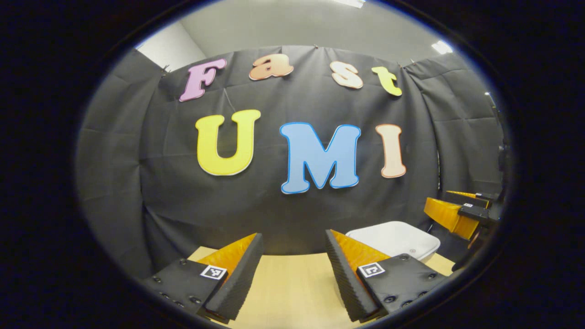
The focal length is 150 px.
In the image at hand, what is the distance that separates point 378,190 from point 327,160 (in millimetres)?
327

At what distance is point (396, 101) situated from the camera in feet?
2.041

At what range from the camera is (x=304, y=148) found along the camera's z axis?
0.609m

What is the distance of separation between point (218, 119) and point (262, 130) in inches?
9.15

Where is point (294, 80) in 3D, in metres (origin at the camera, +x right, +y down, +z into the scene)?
(0.017, -0.510, 0.619)

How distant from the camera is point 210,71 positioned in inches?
23.26

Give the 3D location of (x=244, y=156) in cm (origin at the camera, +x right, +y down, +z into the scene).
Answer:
(-20.1, -6.0, 60.1)

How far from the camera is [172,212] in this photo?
56.7 centimetres

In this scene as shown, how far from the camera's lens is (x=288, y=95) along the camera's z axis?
617 millimetres

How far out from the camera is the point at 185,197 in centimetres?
57.5

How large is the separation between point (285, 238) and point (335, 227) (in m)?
0.242

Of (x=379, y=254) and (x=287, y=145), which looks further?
(x=287, y=145)

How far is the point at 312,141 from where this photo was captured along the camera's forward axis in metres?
0.612

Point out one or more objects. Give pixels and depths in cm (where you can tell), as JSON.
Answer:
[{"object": "bin", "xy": [395, 237], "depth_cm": 32.2}, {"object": "bench", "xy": [292, 288]}]

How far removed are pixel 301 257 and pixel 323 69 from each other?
3.766 ft

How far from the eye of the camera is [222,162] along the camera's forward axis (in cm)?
59.2

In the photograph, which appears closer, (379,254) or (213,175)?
(379,254)
